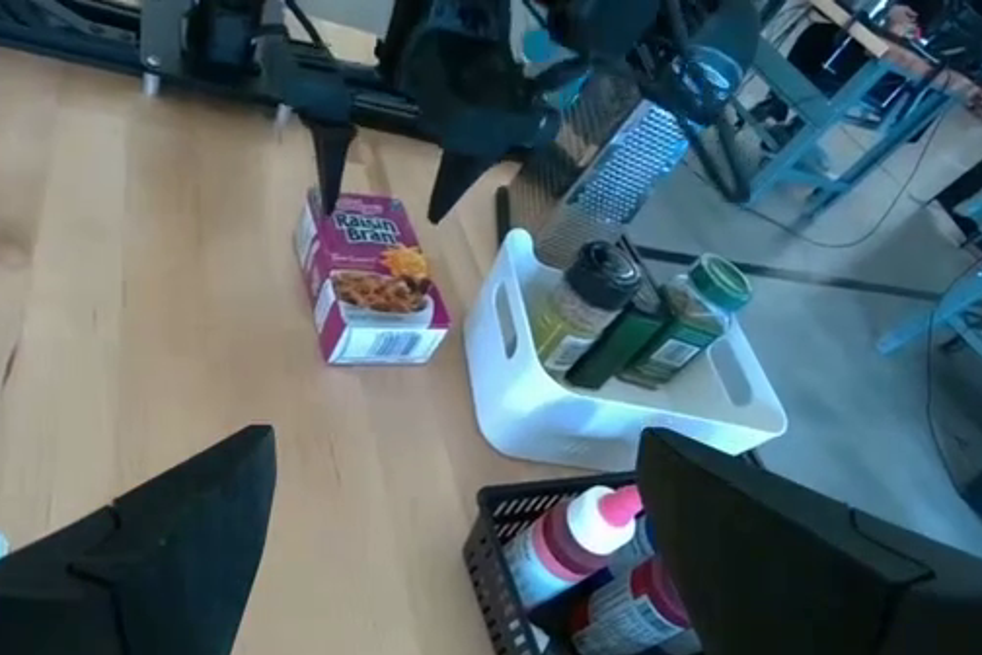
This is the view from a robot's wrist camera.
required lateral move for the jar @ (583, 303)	right
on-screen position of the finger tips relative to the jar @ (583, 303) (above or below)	below
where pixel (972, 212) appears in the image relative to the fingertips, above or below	above
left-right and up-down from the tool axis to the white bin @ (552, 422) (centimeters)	right by 7.6 / down by 11.7
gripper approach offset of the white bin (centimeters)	23.9
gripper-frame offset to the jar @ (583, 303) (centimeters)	right by 10.0 / down by 5.7 / forward by 28.3
